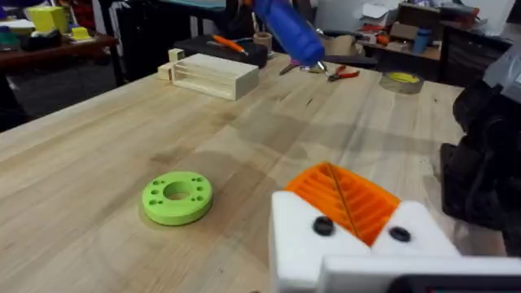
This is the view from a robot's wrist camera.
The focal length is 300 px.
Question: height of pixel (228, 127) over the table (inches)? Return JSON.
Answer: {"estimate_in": 0.0}

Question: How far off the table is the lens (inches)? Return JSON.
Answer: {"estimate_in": 11.1}

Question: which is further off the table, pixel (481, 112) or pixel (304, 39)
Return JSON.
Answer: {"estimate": "pixel (304, 39)"}

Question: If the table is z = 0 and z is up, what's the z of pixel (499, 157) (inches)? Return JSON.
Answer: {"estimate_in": 3.3}

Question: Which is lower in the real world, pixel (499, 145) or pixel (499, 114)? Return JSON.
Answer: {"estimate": "pixel (499, 145)"}

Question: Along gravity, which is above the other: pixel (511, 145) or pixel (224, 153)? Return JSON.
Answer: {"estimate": "pixel (511, 145)"}

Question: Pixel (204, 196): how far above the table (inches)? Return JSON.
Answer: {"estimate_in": 0.8}

